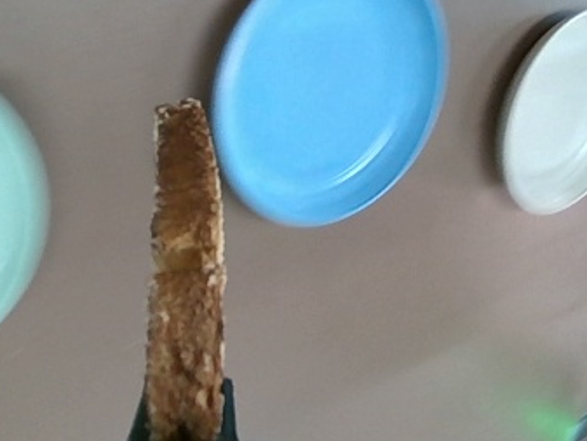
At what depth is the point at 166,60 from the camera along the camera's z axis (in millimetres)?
414

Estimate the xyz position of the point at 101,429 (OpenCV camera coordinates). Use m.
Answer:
(-0.141, 0.152, 0.497)

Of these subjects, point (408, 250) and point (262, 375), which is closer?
point (262, 375)

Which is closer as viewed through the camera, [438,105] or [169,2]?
[169,2]

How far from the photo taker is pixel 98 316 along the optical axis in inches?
18.03

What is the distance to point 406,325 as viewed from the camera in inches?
26.19

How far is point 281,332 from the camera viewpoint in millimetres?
568

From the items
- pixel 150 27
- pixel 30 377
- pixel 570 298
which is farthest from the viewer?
pixel 570 298

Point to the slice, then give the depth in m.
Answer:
(187,286), 0.127 m

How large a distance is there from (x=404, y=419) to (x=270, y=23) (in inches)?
17.95

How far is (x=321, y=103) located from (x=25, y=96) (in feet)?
0.69

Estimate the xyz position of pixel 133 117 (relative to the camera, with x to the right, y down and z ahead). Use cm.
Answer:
(-10.1, -6.5, 41.6)

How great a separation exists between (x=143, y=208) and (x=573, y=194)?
0.47 metres

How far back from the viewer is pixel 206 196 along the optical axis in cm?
13.4

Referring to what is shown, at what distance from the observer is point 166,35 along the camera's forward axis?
40.7 centimetres

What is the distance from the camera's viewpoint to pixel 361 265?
1.954 ft

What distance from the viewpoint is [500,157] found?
2.063 feet
